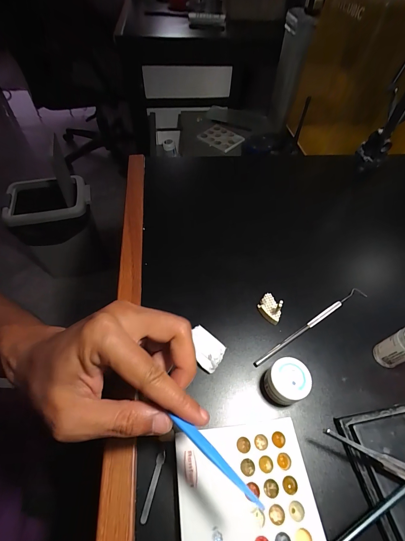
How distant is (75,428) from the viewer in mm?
162

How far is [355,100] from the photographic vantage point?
0.57 metres

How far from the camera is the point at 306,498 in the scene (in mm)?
189

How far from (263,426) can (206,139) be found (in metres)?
0.79

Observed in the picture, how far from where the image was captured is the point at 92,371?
0.17 meters

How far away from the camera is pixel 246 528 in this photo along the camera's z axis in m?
0.18

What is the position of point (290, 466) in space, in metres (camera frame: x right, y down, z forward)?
(0.064, 0.143, 0.200)

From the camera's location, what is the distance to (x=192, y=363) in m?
0.19

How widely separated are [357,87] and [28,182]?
1.05m

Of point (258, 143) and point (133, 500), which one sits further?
point (258, 143)

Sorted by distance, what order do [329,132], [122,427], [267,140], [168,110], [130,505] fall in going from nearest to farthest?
1. [122,427]
2. [130,505]
3. [329,132]
4. [267,140]
5. [168,110]

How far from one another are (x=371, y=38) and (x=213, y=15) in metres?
0.56

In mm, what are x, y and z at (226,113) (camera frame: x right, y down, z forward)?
(83, -549, 948)

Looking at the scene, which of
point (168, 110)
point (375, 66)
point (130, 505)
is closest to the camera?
point (130, 505)

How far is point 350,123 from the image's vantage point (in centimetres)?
64.6

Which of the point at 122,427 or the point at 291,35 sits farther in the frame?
the point at 291,35

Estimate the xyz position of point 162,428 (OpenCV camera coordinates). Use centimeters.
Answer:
(-2.5, 10.1, 17.4)

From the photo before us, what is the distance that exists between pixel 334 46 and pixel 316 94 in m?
0.10

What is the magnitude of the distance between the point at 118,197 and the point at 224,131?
102.2cm

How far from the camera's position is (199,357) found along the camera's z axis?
0.24m

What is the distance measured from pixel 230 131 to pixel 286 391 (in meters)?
0.82

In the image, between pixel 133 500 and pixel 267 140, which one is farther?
pixel 267 140

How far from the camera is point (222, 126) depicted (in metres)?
0.85
